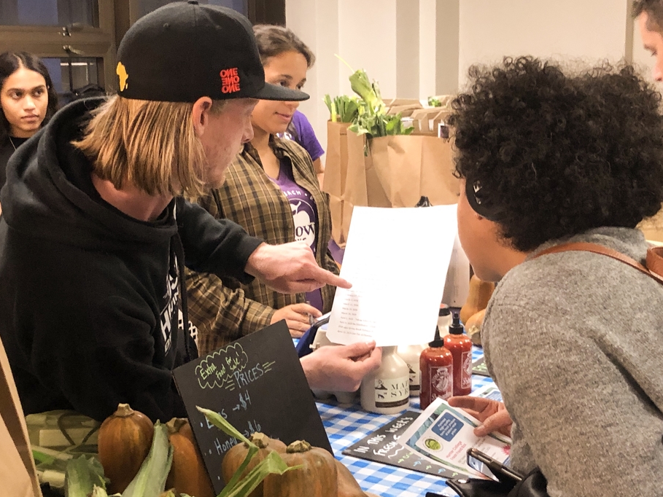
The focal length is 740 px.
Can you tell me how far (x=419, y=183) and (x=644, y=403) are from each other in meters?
1.56

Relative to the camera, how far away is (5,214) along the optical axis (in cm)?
116

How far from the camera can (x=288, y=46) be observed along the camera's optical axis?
2.27 m

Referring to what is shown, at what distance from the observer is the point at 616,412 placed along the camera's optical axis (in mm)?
805

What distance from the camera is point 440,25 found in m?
4.13

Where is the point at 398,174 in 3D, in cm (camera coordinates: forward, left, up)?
(239, -22, 24)

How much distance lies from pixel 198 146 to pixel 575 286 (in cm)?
68

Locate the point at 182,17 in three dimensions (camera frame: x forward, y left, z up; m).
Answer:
(1.21, 0.24, 0.38)

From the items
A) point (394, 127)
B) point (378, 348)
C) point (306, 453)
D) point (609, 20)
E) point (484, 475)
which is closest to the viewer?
point (306, 453)

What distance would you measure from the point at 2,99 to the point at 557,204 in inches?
125

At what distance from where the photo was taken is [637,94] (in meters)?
0.98

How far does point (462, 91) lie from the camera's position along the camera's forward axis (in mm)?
1058

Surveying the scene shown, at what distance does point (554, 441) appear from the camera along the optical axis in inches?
32.8

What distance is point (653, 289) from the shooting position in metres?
0.89

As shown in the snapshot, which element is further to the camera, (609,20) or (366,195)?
(609,20)

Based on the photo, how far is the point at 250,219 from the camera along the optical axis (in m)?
2.02

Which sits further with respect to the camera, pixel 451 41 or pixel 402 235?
pixel 451 41

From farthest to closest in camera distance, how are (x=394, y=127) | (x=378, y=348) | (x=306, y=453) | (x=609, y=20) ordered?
(x=609, y=20) → (x=394, y=127) → (x=378, y=348) → (x=306, y=453)

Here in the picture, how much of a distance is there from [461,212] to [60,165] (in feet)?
2.14

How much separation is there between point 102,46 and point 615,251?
11.8ft

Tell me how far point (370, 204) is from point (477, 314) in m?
0.77

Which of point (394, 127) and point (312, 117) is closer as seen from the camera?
point (394, 127)

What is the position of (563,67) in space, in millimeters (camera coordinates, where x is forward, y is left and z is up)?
(1012, -321, 250)
